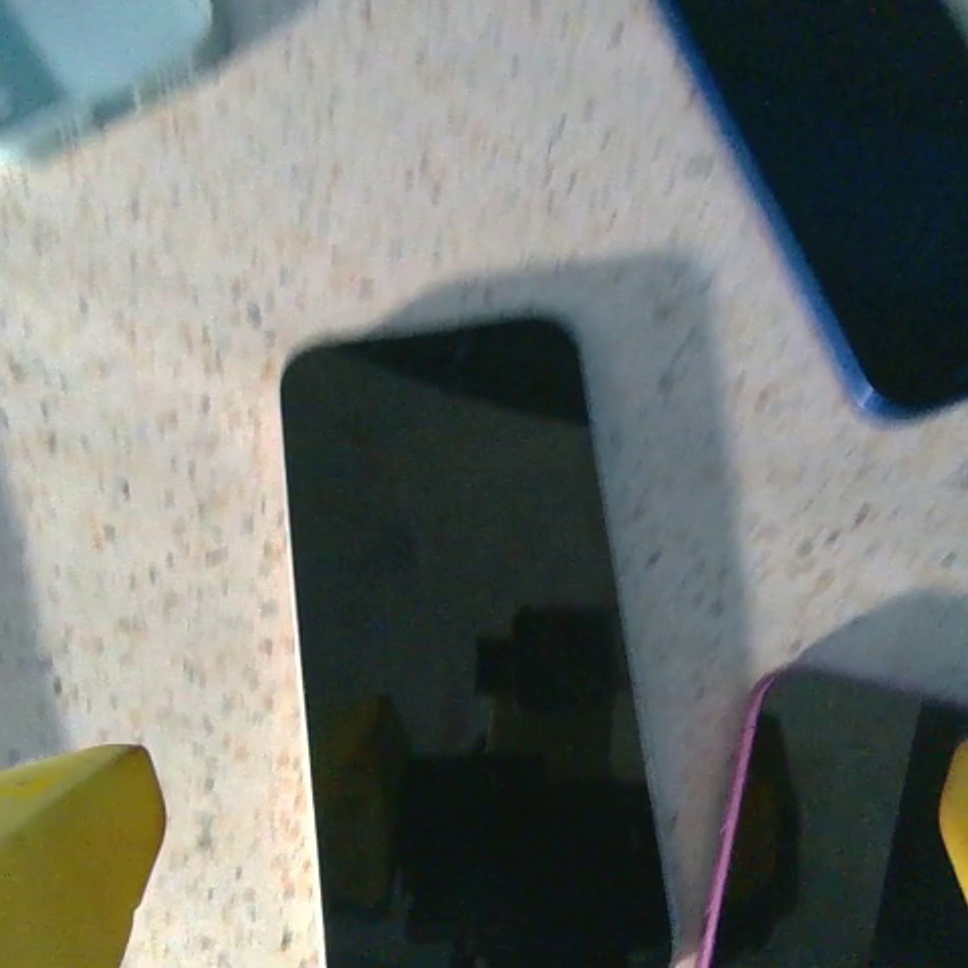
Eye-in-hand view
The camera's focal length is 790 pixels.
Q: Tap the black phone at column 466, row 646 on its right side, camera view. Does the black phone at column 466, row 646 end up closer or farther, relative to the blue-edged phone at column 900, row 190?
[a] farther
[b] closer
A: a
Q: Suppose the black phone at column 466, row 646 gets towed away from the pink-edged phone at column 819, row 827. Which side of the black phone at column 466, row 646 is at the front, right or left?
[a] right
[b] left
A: b
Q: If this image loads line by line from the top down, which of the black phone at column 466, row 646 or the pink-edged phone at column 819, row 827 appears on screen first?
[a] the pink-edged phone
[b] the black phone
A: b
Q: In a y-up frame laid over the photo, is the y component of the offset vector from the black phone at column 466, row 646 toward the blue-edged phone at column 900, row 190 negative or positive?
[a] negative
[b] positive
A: b
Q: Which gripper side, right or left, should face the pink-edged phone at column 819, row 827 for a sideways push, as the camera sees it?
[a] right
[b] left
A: a
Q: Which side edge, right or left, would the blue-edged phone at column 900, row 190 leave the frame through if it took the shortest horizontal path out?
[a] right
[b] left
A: a
